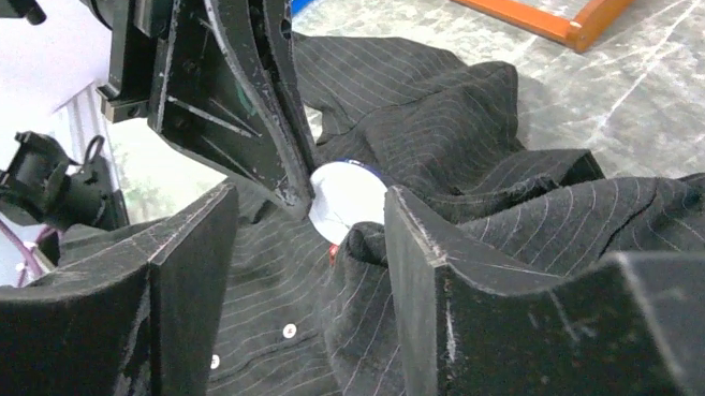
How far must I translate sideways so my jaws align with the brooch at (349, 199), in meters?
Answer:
Right: 0.014 meters
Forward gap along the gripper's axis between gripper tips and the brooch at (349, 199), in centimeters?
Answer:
Roughly 2.2 centimeters
